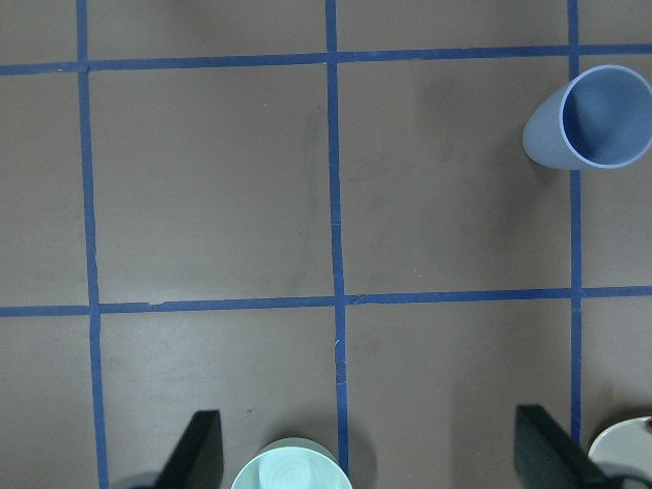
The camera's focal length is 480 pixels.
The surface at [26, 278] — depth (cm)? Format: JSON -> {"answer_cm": 48.3}
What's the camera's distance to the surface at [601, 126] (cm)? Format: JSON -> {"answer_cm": 43.5}
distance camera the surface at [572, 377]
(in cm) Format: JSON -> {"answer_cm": 48.6}
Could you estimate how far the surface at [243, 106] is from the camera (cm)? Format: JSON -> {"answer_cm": 47.2}
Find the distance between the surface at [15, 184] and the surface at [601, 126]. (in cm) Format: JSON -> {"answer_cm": 56.2}
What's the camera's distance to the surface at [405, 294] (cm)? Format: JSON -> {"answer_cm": 48.3}
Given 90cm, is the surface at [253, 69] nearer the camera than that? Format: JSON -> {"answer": true}
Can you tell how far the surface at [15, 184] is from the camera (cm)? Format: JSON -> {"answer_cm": 47.8}
